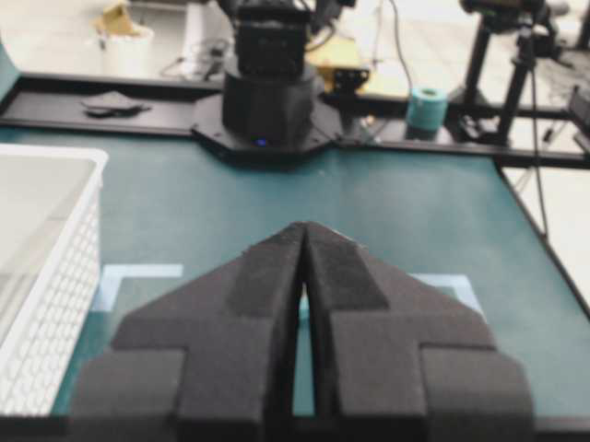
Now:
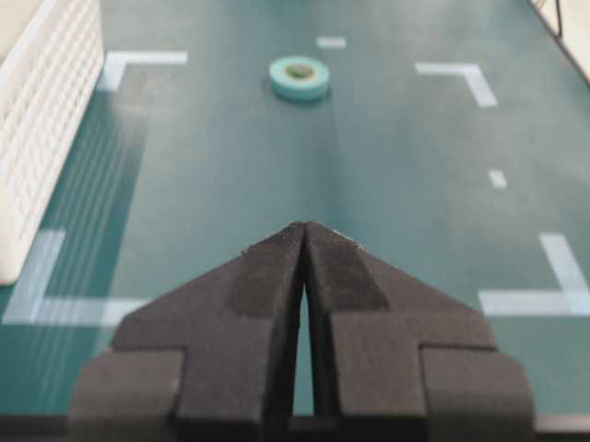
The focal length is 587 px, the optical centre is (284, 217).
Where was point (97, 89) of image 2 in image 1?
[92, 309]
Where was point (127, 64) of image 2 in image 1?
[123, 280]
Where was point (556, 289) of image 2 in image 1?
out of view
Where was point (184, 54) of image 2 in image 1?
[180, 267]
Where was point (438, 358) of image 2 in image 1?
on the gripper
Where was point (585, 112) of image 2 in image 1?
[575, 332]
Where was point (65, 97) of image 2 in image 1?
[58, 339]
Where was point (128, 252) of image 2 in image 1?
out of view
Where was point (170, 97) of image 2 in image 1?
hidden
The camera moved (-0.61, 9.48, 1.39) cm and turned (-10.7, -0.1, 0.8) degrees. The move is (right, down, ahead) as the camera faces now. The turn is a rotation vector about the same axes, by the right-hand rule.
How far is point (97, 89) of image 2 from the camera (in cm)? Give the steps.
In image 1: (92, 309)
Lens distortion: small
Without the rotation = (92, 309) rotated by (10.7, 0.1, -0.8) degrees = (96, 201)
Disparity in y = 201 - 89 = 112 px
Pixels from centre = 201 - 217 = -16 px
Depth = (focal length * move down - pixels from centre * move ahead) / disparity = (587 * 9.48 - (-16) * 1.39) / 112 = (5564.76 - (-22.24)) / 112 = 5587 / 112 = 49.9 cm
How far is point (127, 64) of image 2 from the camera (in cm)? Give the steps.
In image 1: (123, 280)
Lens distortion: small
Without the rotation = (123, 280) rotated by (10.7, 0.1, -0.8) degrees = (125, 172)
Disparity in y = 172 - 64 = 108 px
Pixels from centre = 172 - 217 = -45 px
Depth = (focal length * move down - pixels from centre * move ahead) / disparity = (587 * 9.48 - (-45) * 1.39) / 108 = (5564.76 - (-62.55)) / 108 = 5627.31 / 108 = 52.1 cm
